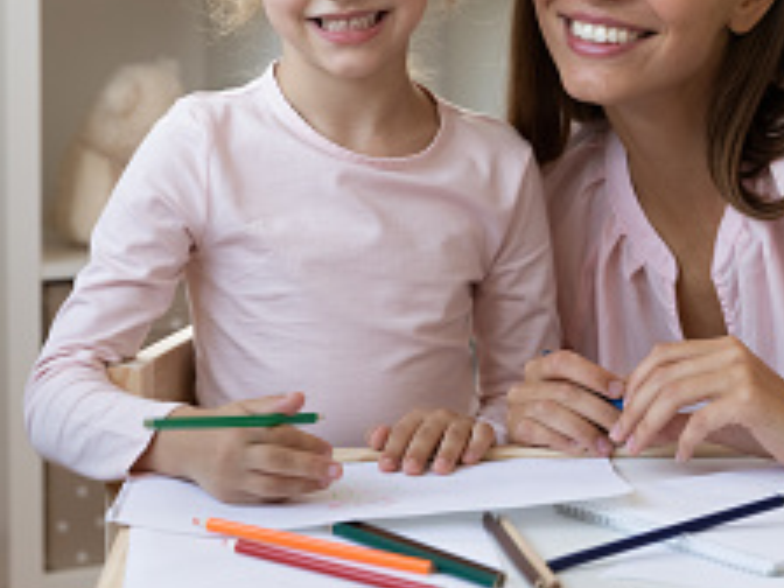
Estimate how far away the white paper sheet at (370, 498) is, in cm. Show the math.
Opposite edges: (107, 511), (616, 475)
True size across the view ≈ 28.0 cm
Size in pixels = √((616 − 107)² + (511 − 475)²) = 510 px
Focal length ≈ 2130 px
Depth = focal length × true size / size in pixels = 2130 × 28.0 / 510 = 116.9 cm
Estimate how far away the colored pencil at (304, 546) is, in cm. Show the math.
Opposite edges: (202, 521), (432, 569)
True size across the view ≈ 11.6 cm
Size in pixels = √((432 − 202)² + (569 − 521)²) = 235 px
Depth = focal length × true size / size in pixels = 2130 × 11.6 / 235 = 105.1 cm
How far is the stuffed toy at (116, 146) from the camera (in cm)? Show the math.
Opposite edges: (171, 59), (60, 232)
True size across the view ≈ 26.5 cm
Size in pixels = √((171 − 60)² + (232 − 59)²) = 206 px
Depth = focal length × true size / size in pixels = 2130 × 26.5 / 206 = 274.0 cm
